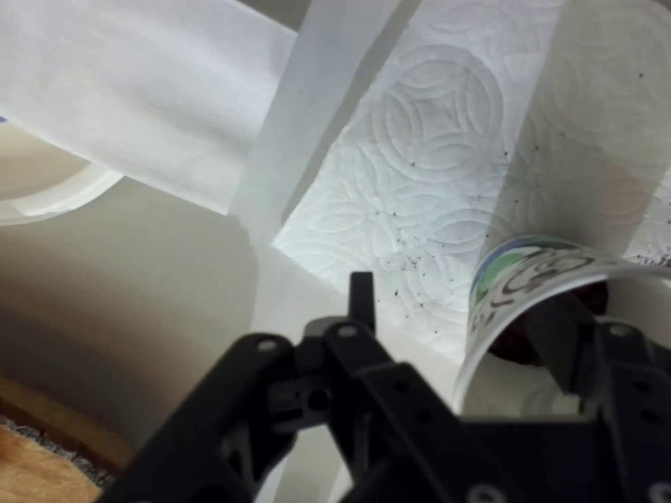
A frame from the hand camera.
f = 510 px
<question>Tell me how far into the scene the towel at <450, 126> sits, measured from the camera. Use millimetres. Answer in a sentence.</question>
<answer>It's roughly 227 mm from the lens.</answer>
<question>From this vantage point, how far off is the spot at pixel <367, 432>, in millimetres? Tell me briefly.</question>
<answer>Roughly 99 mm.</answer>
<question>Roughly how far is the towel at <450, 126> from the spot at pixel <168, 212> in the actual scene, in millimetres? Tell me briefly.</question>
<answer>Roughly 141 mm.</answer>
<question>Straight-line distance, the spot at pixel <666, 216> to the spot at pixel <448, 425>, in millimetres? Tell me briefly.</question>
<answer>Around 198 mm, point to point.</answer>
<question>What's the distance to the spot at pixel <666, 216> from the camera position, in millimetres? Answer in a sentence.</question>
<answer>That's 226 mm.</answer>
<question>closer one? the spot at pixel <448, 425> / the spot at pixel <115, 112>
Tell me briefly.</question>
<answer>Should be the spot at pixel <448, 425>.</answer>
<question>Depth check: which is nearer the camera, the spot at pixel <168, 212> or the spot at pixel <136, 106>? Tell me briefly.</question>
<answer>Going with the spot at pixel <136, 106>.</answer>
